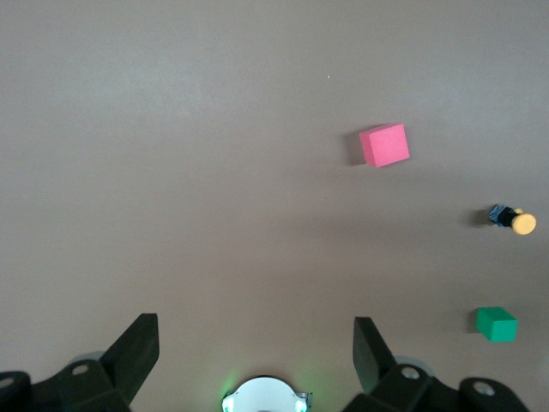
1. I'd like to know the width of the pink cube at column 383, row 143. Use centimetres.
It's about 7.4 cm across.
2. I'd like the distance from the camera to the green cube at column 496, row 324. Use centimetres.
Roughly 66.1 cm.
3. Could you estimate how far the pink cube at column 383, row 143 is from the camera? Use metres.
I'd say 0.557 m.
